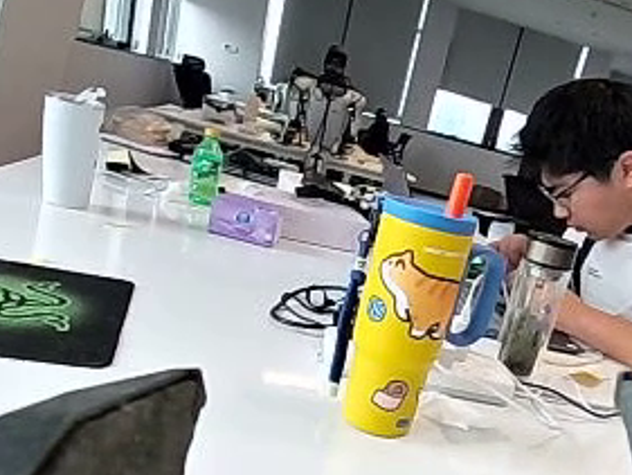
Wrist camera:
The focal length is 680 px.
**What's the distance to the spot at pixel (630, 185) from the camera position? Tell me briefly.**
Somewhere near 105.5 centimetres.

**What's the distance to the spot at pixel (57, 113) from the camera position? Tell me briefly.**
Somewhere near 112.9 centimetres.

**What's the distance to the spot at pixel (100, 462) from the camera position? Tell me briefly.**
Somewhere near 7.2 centimetres.

